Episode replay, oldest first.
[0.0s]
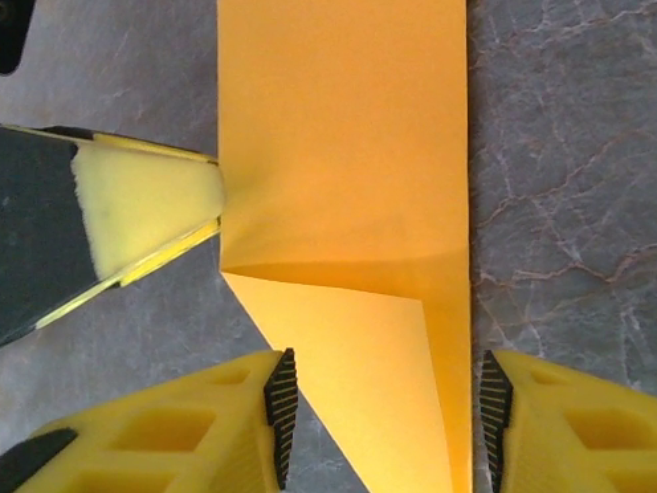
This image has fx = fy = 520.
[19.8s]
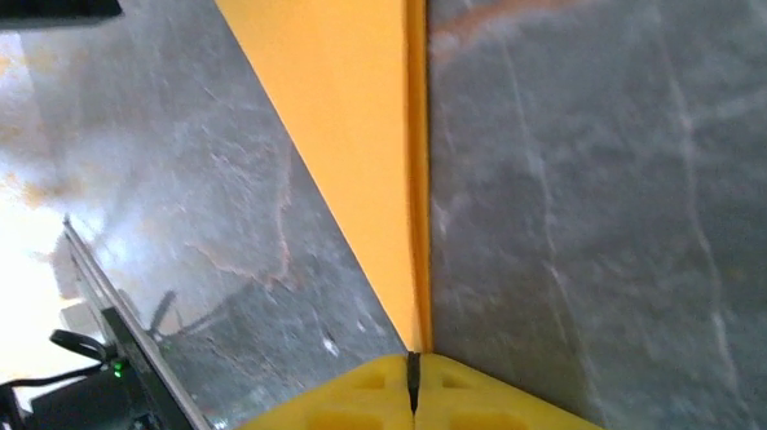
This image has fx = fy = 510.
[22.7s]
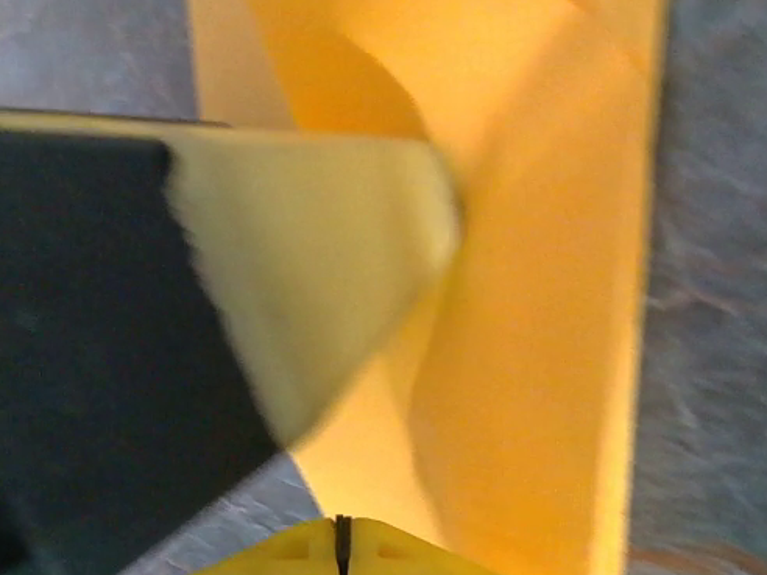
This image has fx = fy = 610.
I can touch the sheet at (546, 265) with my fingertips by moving 1.0 inches right, 1.8 inches up and 0.1 inches forward.
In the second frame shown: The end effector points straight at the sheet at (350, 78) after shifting 0.5 inches left and 2.0 inches up.
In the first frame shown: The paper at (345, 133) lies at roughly 6.4 inches from the camera.
